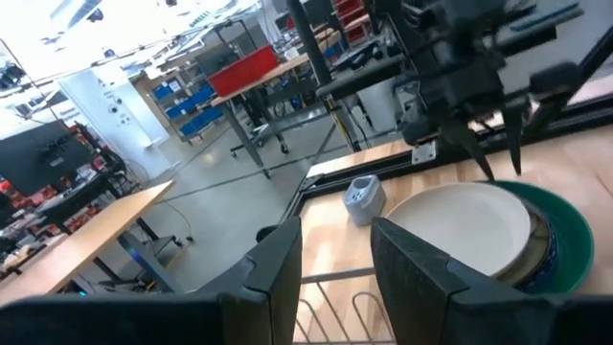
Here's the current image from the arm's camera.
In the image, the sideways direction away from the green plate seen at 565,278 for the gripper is left.
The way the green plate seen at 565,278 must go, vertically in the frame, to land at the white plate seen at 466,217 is up.
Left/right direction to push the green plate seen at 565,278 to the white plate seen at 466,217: left.
